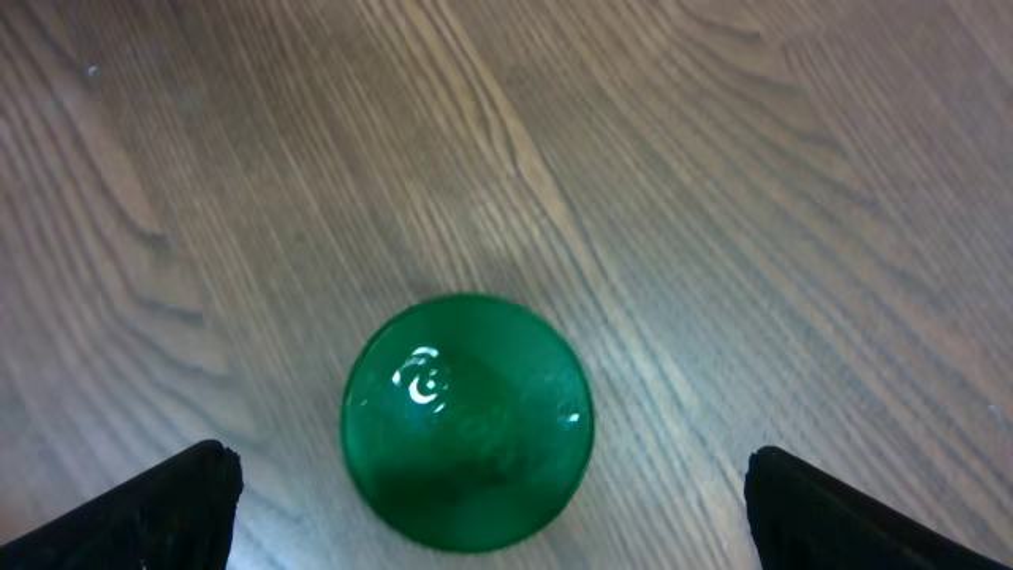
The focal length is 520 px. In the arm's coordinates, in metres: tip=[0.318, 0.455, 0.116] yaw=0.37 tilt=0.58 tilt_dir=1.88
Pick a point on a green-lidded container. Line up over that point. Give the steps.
Green-lidded container: at (469, 410)
Going straight down, the gripper lands at: (495, 441)
Error right in the picture ≈ -0.007 m
Error up in the picture ≈ 0.008 m
Picture right, in the arm's axes = (cos(yaw), sin(yaw)) = (cos(0.37), sin(0.37)) = (0.932, 0.362)
Picture up, in the arm's axes = (-sin(yaw), cos(yaw)) = (-0.362, 0.932)
Move = error right × picture right + error up × picture up = -0.007 × (0.932, 0.362) + 0.008 × (-0.362, 0.932) = (-0.009, 0.005) m
Goal = tip + move = (0.318, 0.455) + (-0.009, 0.005) = (0.309, 0.460) m
Distance to move = √((-0.009)² + 0.005²) = 0.010 m
Lined up to begin with (within 0.02 m)? 0.010 < 0.02, so yes
